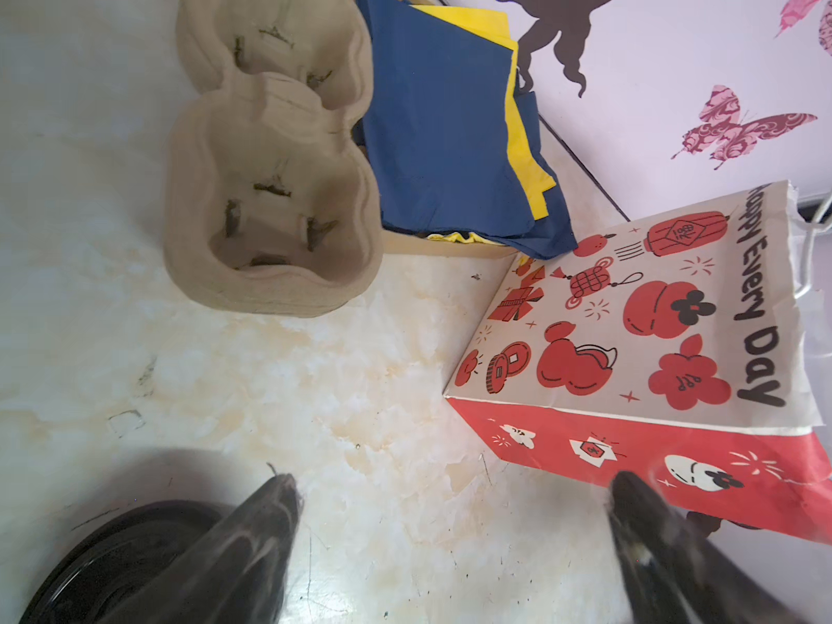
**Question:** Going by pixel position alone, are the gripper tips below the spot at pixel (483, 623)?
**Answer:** no

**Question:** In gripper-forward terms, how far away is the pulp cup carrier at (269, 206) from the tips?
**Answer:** approximately 6.3 in

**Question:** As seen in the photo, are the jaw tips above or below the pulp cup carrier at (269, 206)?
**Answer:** below

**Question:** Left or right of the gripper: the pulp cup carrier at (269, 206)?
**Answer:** left

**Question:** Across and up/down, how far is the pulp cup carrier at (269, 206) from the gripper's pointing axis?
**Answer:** 4.3 in left, 1.5 in up

